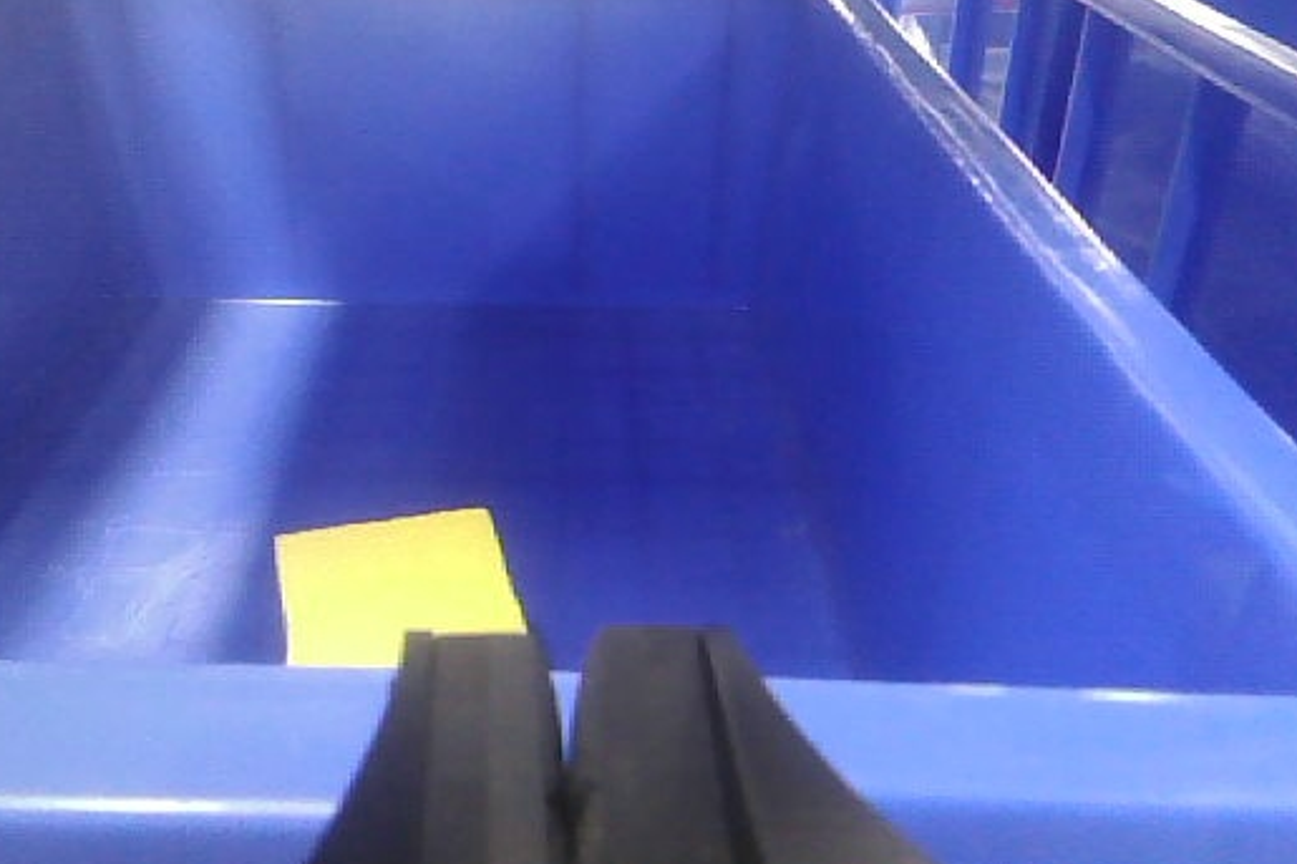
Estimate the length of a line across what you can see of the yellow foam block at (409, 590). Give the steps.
Actual size ≈ 5.7 cm
Edge pixels: (286, 607), (508, 577)
Apparent size = √((508 - 286)² + (607 - 577)²) = 224 px
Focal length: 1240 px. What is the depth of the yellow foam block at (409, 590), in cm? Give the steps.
Depth = focal length · actual size / apparent size = 1240 · 5.7 / 224 = 31.6 cm
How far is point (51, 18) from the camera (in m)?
0.525
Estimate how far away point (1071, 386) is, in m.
0.254
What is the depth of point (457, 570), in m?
0.329
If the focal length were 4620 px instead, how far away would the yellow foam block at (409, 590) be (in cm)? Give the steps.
Depth = focal length · actual size / apparent size = 4620 · 5.7 / 224 = 117.6 cm
